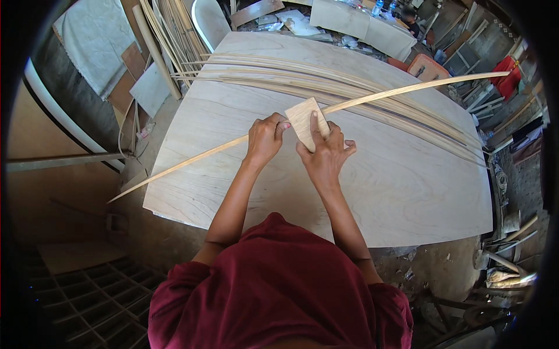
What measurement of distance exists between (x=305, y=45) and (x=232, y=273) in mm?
1210

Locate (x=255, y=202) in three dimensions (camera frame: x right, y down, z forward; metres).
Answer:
(-0.089, 0.110, 0.600)

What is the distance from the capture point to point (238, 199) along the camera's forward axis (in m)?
0.34

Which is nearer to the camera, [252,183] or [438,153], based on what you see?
[252,183]

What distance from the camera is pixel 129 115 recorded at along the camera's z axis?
1.25 metres

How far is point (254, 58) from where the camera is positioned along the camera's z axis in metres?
0.85

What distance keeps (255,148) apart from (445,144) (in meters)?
1.18

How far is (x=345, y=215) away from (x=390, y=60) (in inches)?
85.52

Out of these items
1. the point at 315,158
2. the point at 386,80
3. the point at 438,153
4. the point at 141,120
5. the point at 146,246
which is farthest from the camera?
the point at 141,120

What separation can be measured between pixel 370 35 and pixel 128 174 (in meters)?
3.02

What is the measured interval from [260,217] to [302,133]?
13.32 inches

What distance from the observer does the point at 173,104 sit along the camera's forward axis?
1559 millimetres

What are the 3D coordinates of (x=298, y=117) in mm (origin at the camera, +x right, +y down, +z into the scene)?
(32, -100, 330)

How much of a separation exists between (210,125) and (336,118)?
0.54 meters

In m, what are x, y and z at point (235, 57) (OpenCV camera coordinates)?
(-0.259, -0.630, 0.840)

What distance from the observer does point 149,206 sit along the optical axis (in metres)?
0.54

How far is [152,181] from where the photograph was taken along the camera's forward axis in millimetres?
569

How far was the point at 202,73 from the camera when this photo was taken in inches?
31.37

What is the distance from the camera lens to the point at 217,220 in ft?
1.10

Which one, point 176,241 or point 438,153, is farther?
point 176,241

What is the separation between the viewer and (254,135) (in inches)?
13.34

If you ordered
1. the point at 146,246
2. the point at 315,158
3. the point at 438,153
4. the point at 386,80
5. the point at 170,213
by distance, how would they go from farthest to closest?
1. the point at 146,246
2. the point at 386,80
3. the point at 438,153
4. the point at 170,213
5. the point at 315,158

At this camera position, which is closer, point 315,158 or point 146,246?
point 315,158
